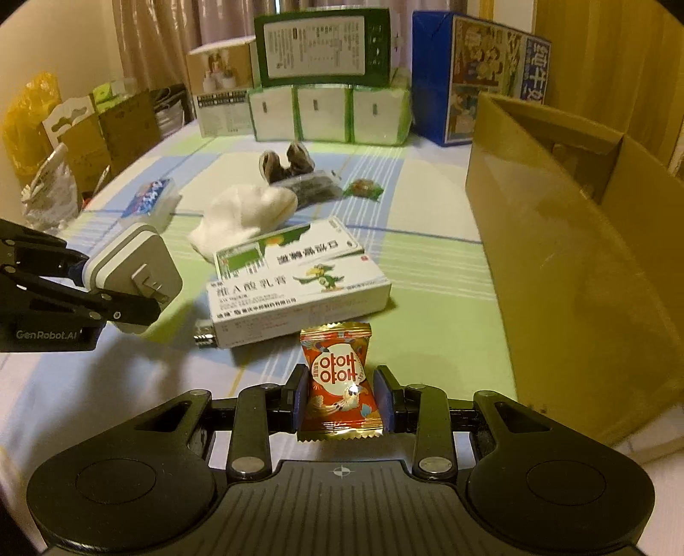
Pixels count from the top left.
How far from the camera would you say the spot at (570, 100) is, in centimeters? Looks like 46.5 centimeters.
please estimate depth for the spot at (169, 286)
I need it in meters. That's 0.198 meters.
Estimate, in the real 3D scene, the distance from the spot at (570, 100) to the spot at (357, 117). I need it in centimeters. The distance is about 50.5 centimeters.
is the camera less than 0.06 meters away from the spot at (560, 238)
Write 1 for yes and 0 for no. 0
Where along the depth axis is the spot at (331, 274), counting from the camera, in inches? Estimated at 8.9 inches.
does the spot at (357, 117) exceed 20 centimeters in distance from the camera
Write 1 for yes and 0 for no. 1
